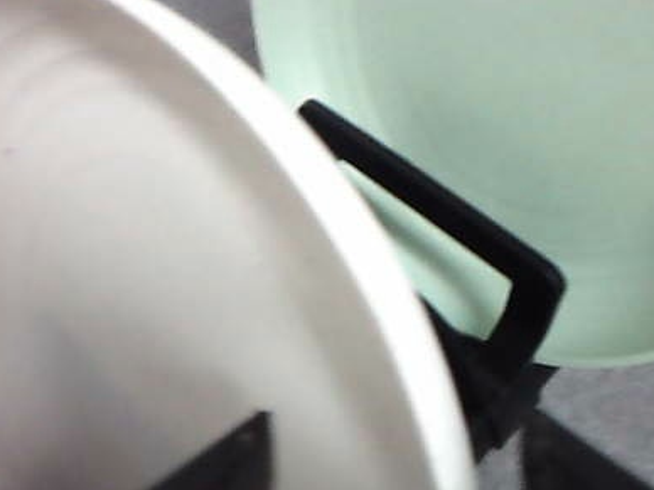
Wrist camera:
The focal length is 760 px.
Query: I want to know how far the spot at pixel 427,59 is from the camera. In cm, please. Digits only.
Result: 26
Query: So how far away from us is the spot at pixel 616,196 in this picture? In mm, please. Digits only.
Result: 228
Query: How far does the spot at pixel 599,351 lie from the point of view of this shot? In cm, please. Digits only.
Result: 24
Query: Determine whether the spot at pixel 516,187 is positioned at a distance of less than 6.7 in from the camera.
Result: no
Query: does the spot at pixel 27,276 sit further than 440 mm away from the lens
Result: no
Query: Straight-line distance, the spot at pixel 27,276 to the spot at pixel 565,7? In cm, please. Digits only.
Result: 16
